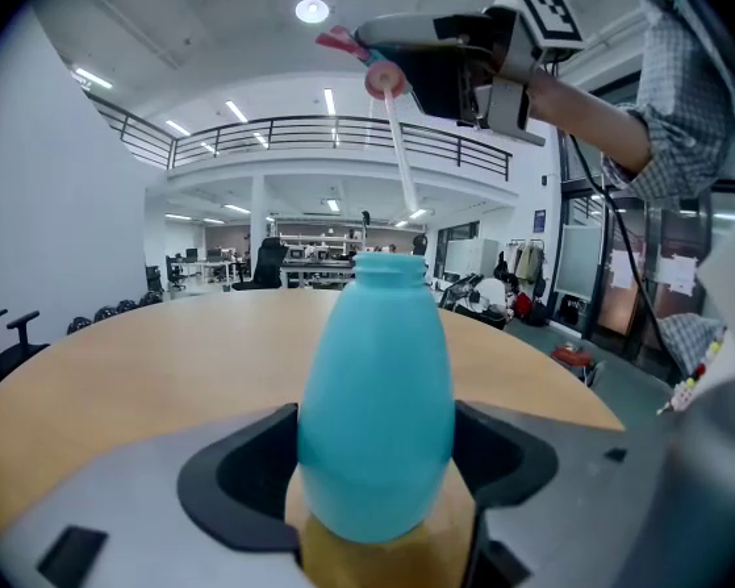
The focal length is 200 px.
Question: Distance of the surface at column 467, row 183 from the lens?
Answer: 3.2 meters

Question: Work out how far the surface at column 397, row 267 is from the surface at column 431, row 166.
Answer: 3.9 meters

Question: If you stretched a string from the surface at column 435, row 182 straight to the surface at column 467, row 183, how long would it be?
Answer: 0.6 meters

Question: Distance from camera to the surface at column 466, row 325: does it exceed 0.71 meters?
Answer: no

Question: Answer this for the image: the surface at column 291, row 165 closer to the camera than the surface at column 397, row 267?
Answer: no

Question: How far is the surface at column 325, row 167 to the surface at column 291, row 165?
Answer: 0.6 meters

Question: What distance separates the surface at column 431, row 166 from the camera?
Answer: 3.0 meters

Question: How far into the scene is the surface at column 325, row 167, counting from the camera?
Answer: 3.0 meters

